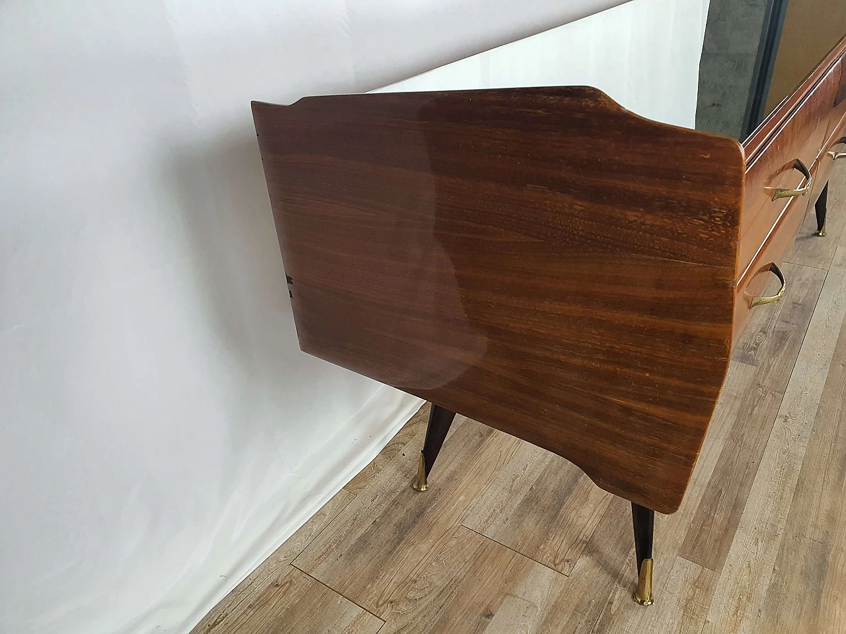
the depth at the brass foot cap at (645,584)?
Depth: 42.0 inches.
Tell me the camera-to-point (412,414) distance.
Depth: 56.2 inches.
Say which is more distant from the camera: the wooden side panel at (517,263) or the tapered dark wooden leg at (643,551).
The tapered dark wooden leg is farther.
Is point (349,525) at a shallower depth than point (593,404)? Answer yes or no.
no
